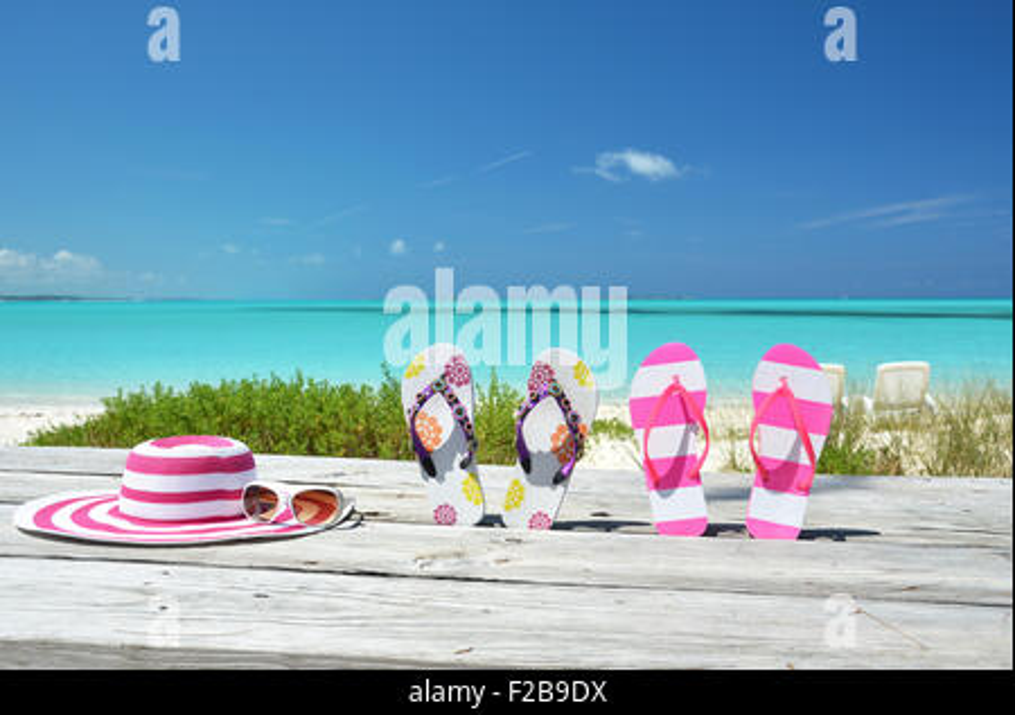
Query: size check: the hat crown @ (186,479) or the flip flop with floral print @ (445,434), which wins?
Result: flip flop with floral print
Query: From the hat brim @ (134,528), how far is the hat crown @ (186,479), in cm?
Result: 8.9
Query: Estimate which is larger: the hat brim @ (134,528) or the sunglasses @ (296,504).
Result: hat brim
